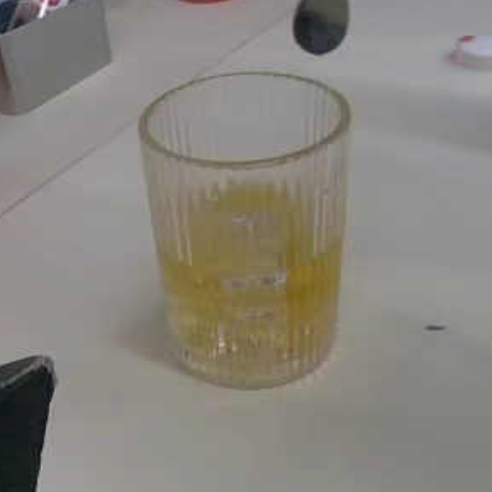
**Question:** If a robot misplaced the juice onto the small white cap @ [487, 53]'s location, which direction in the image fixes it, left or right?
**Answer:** left

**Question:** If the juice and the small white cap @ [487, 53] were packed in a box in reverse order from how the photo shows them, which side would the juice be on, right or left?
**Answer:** right

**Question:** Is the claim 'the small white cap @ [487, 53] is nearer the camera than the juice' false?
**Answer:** yes

